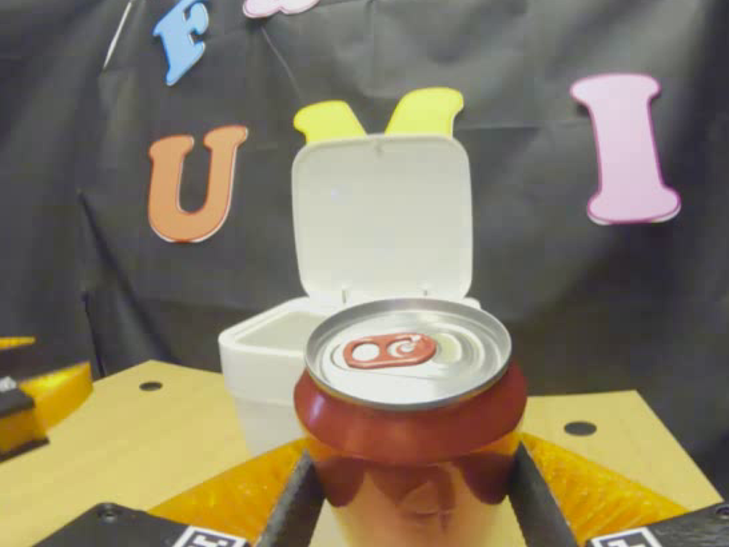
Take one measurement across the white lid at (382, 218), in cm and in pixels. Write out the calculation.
Real span ≈ 19.9 cm
Opposite edges: (294, 222), (472, 214)
Apparent span = sqrt((472 - 294)^2 + (222 - 214)^2) = 178 px
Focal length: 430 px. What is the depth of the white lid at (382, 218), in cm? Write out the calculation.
Depth = focal length * real span / apparent span = 430 * 19.9 / 178 = 48.1 cm
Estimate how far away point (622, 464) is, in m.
0.492
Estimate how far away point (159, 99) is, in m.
0.955
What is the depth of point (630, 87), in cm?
65.4
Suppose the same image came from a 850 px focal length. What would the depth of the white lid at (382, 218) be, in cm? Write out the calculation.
Depth = focal length * real span / apparent span = 850 * 19.9 / 178 = 95.0 cm
